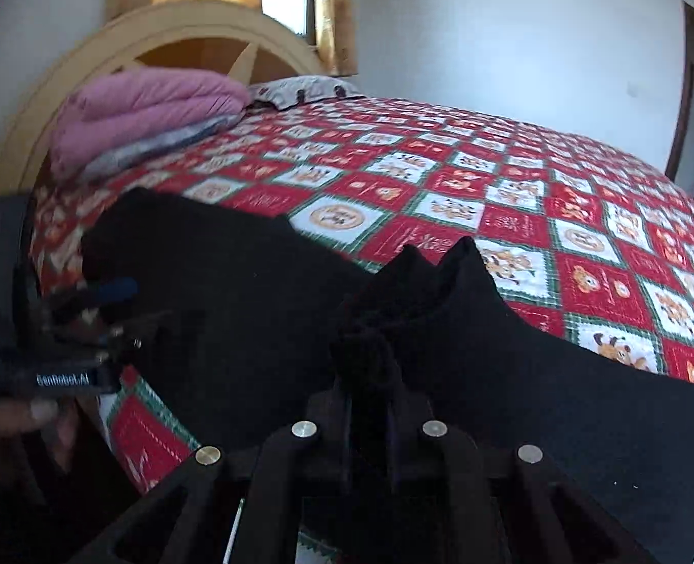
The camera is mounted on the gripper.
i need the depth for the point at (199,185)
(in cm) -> 40.6
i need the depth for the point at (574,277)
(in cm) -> 22.5
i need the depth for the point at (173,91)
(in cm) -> 59.1
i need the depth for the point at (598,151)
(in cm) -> 82.2
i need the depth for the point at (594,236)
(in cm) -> 28.9
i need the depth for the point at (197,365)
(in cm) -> 17.9
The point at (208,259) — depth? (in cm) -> 24.1
